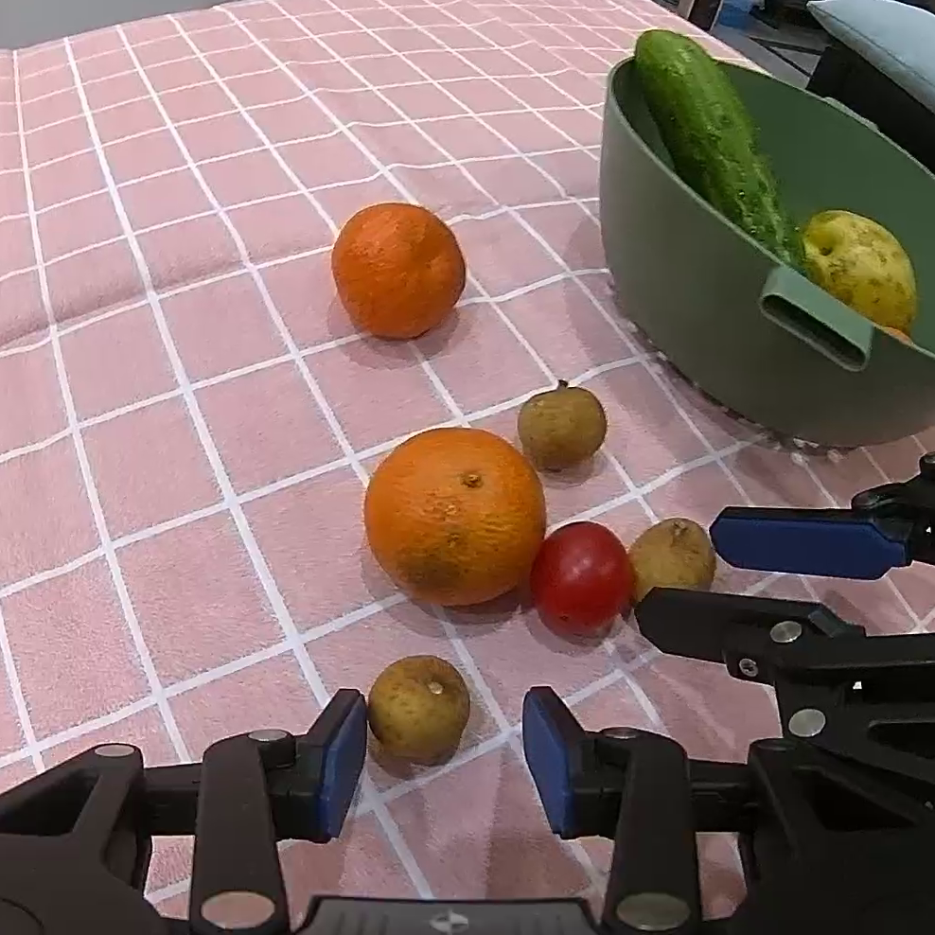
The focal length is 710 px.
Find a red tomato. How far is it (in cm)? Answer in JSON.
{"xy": [584, 573], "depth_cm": 17.9}
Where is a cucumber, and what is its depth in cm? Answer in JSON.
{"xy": [705, 125], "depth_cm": 21.5}
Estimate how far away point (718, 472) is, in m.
0.231
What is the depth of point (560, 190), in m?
0.304
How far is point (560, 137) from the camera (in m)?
0.332
